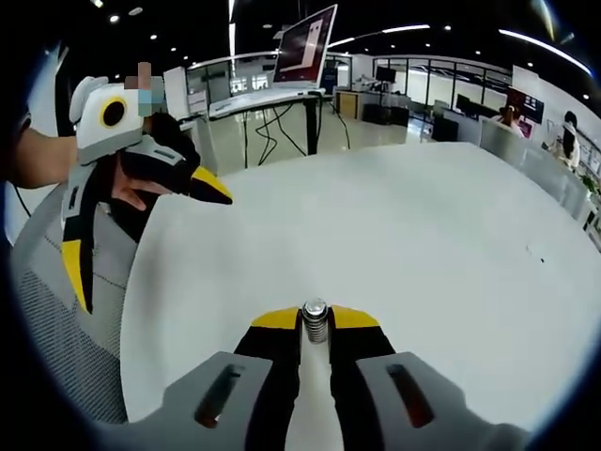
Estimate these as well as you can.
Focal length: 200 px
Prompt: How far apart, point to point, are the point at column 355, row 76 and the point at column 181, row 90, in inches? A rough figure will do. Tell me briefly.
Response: 181 inches

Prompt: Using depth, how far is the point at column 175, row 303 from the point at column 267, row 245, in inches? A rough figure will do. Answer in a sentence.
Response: My estimate is 5 inches.

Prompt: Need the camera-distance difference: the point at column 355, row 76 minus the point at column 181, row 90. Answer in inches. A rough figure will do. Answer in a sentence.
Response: The point at column 355, row 76 sits 31 inches further back.

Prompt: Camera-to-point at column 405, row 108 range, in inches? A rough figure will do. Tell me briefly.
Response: Somewhere near 146 inches.

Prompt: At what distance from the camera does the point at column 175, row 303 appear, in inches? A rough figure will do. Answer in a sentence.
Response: The camera is 6 inches from the point at column 175, row 303.

